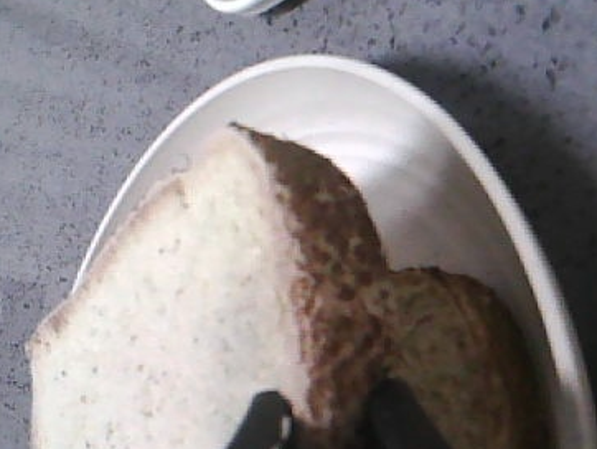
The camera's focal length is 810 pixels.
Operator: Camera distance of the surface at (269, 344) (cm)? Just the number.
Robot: 12.0
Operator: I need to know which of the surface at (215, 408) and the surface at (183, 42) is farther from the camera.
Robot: surface at (183, 42)
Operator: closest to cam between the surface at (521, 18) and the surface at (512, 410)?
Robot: surface at (512, 410)
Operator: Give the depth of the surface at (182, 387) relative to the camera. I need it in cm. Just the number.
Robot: 14.7
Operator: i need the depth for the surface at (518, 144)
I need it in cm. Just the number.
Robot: 17.5
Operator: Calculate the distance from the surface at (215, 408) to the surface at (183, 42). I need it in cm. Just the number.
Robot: 19.4
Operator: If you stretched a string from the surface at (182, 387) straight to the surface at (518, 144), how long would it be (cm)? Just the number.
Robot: 8.8
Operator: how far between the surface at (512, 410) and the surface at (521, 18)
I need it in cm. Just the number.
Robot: 9.0
